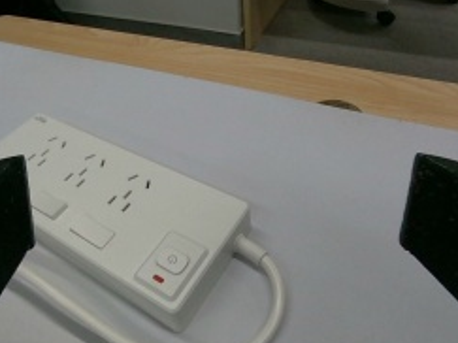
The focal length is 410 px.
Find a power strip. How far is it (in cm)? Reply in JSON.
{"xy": [146, 227], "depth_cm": 26.0}
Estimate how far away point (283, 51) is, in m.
1.518
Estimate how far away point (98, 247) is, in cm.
25.2
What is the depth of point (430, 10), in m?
1.616
